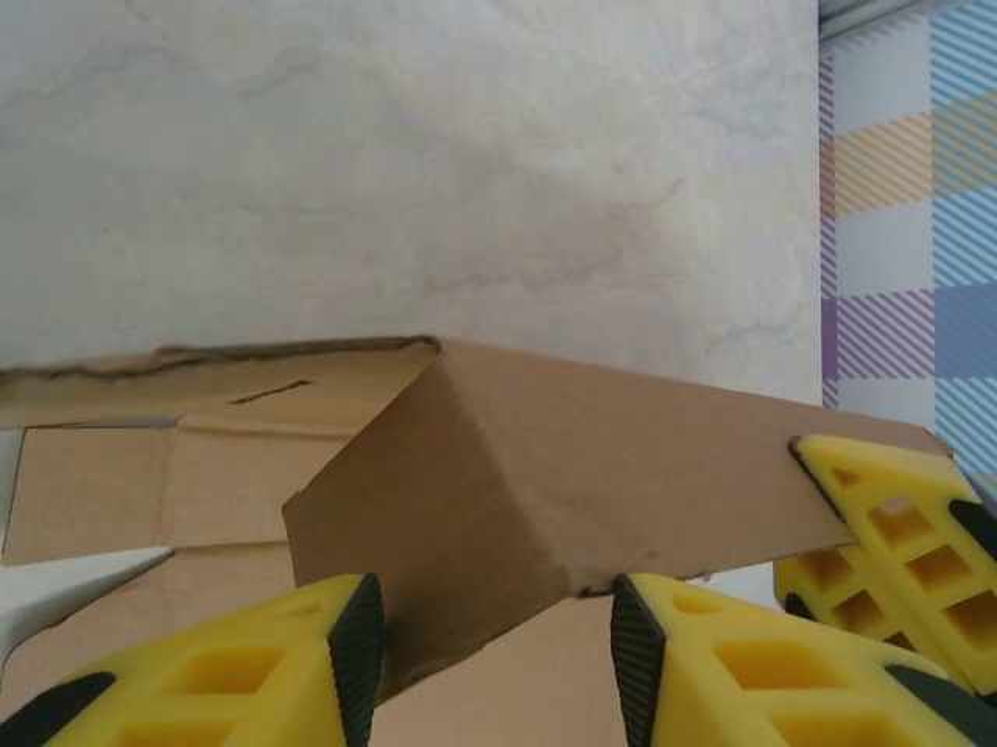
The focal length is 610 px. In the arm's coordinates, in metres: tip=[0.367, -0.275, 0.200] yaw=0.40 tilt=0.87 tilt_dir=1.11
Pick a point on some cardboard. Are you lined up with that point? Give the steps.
Cardboard: at (493, 478)
Going straight down, the gripper lands at: (494, 606)
Error right in the picture ≈ 0.001 m
Error up in the picture ≈ 0.019 m
Picture right, in the arm's axes = (cos(yaw), sin(yaw)) = (cos(0.40), sin(0.40)) = (0.921, 0.389)
Picture up, in the arm's axes = (-sin(yaw), cos(yaw)) = (-0.389, 0.921)
Move = error right * picture right + error up * picture up = 0.001 * (0.921, 0.389) + 0.019 * (-0.389, 0.921) = (-0.006, 0.018) m
Target = tip + move = (0.367, -0.275) + (-0.006, 0.018) = (0.361, -0.257) m
Distance to move = sqrt((-0.006)^2 + 0.018^2) = 0.019 m
Lined up (within 0.02 m)? 0.019 < 0.02, so yes
